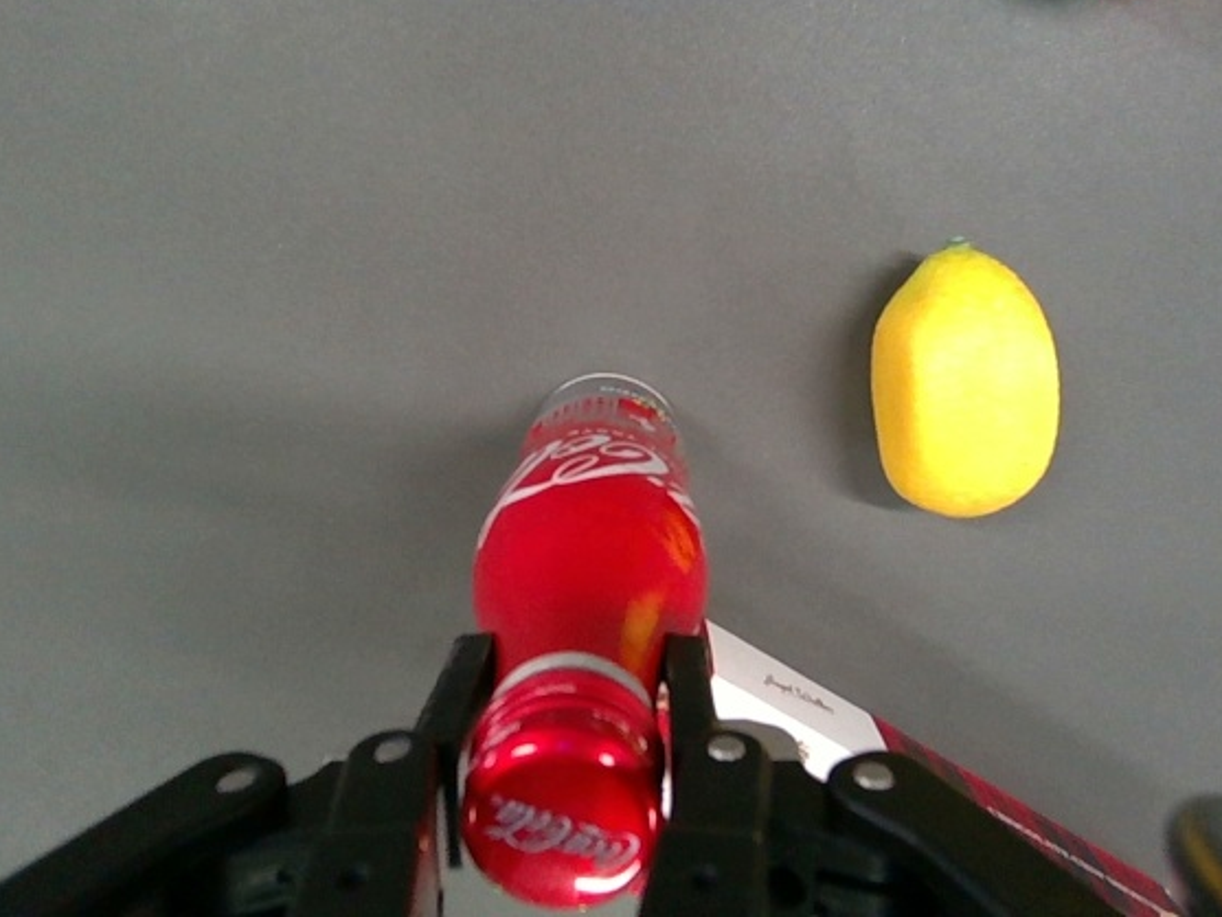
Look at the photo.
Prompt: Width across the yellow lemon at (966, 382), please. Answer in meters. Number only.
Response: 0.054

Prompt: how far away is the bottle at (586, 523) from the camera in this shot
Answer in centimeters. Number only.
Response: 16.7

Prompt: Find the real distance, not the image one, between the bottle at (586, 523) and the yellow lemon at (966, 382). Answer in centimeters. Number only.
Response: 13.2

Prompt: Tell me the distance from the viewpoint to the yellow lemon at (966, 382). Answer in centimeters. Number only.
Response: 24.1

